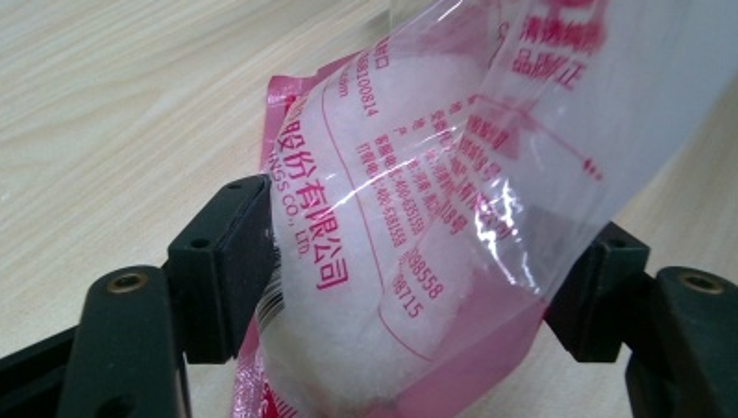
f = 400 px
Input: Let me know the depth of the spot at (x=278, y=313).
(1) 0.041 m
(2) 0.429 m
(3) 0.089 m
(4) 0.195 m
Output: 3
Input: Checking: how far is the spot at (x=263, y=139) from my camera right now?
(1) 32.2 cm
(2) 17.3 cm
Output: 2
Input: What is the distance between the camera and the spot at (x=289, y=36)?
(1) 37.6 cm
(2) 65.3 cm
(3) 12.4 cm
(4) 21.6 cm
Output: 4
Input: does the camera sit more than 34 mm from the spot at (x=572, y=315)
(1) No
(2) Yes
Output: 2
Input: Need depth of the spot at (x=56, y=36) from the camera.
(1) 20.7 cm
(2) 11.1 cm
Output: 1
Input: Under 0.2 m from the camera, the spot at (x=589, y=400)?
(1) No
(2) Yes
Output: 2
